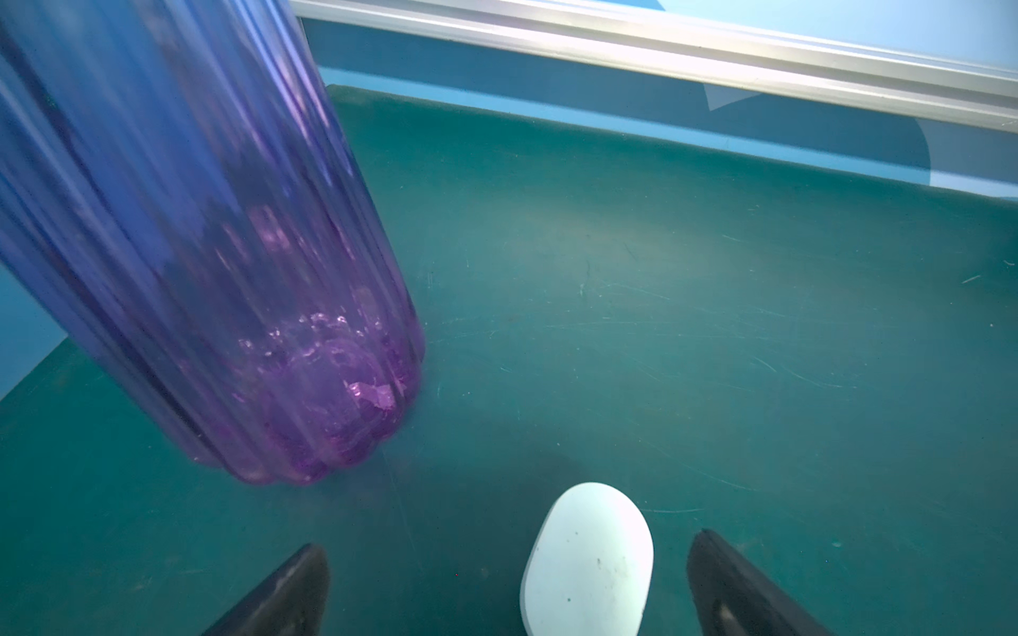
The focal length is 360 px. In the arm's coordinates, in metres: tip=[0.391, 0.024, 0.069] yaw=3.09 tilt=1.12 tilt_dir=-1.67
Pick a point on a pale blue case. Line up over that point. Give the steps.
Pale blue case: pixel (589, 563)
Spot straight below the gripper: (488, 575)
Gap right in the image ≈ 0.035 m
Gap up in the image ≈ 0.002 m
Image right, in the arm's axes = (cos(yaw), sin(yaw)) = (cos(3.09), sin(3.09)) = (-0.999, 0.052)
Image up, in the arm's axes = (-sin(yaw), cos(yaw)) = (-0.052, -0.999)
Move = gap right × image right + gap up × image up = 0.035 × (-0.999, 0.052) + 0.002 × (-0.052, -0.999) = (-0.035, 0.000) m
Target = tip + move = (0.391, 0.024) + (-0.035, 0.000) = (0.356, 0.024) m
Distance to move = √((-0.035)² + 0.000²) = 0.035 m
Already lined up (within 0.02 m)? 0.035 ≥ 0.02, so no
